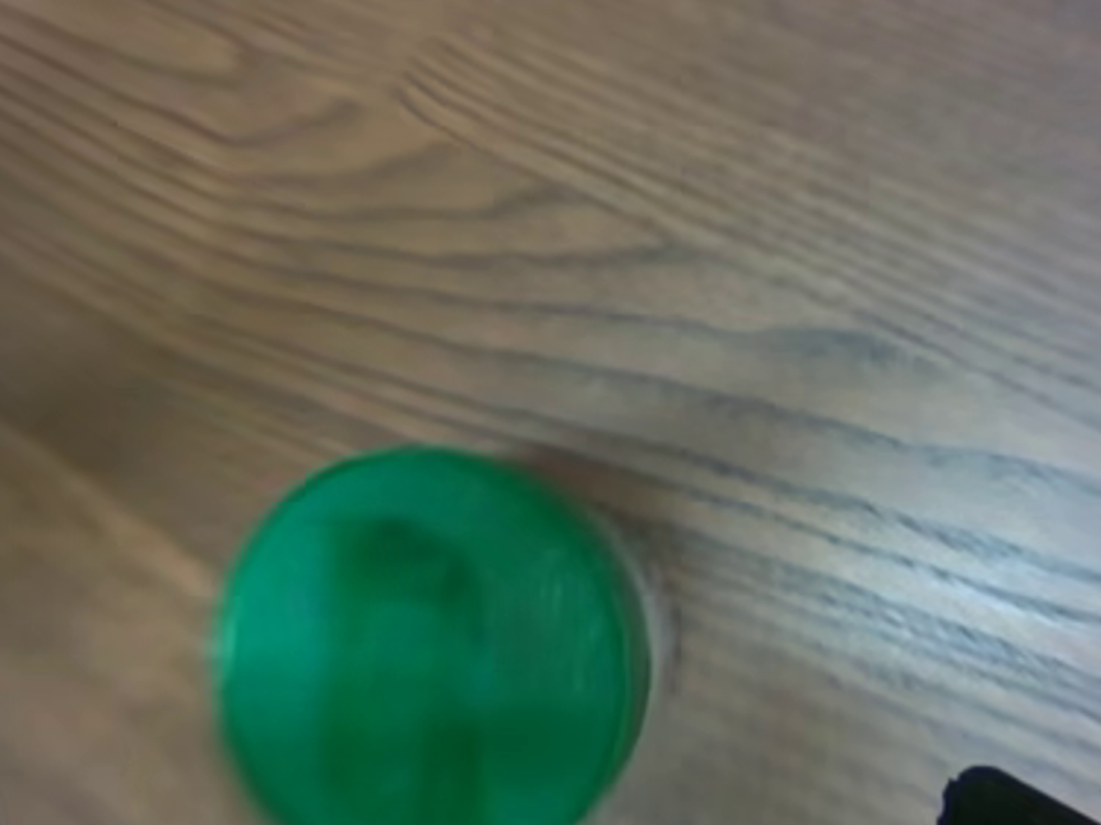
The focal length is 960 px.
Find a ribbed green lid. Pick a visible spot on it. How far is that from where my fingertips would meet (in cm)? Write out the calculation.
Where the fingertips would meet: pixel (482, 812), depth ≈ 9.5 cm
Ribbed green lid: pixel (430, 618), depth ≈ 14.1 cm
Ahead = object depth − fingertip depth = 14.1 − 9.5 = 4.6 cm
Right of the fingertips ≈ -0.8 cm
Down from the fingertips ≈ -1.2 cm
Total distance = √(ahead² + right² + down²) = √(4.6² + (-0.8)² + (-1.2)²) = 4.8 cm
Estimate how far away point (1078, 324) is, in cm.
20.3
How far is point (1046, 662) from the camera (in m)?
0.196
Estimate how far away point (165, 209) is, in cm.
26.3
